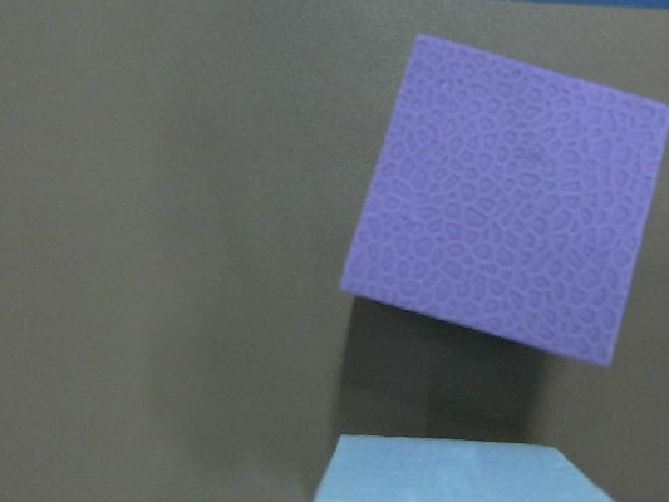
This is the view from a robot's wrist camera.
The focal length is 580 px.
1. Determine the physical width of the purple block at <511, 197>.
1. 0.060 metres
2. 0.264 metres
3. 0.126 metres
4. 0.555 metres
1. 0.060 metres
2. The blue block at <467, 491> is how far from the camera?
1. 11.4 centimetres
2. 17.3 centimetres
1. 11.4 centimetres
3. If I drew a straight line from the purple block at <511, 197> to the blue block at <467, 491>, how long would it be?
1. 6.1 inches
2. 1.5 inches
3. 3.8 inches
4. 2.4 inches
4. 2.4 inches
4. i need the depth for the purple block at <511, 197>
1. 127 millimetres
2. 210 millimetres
1. 127 millimetres
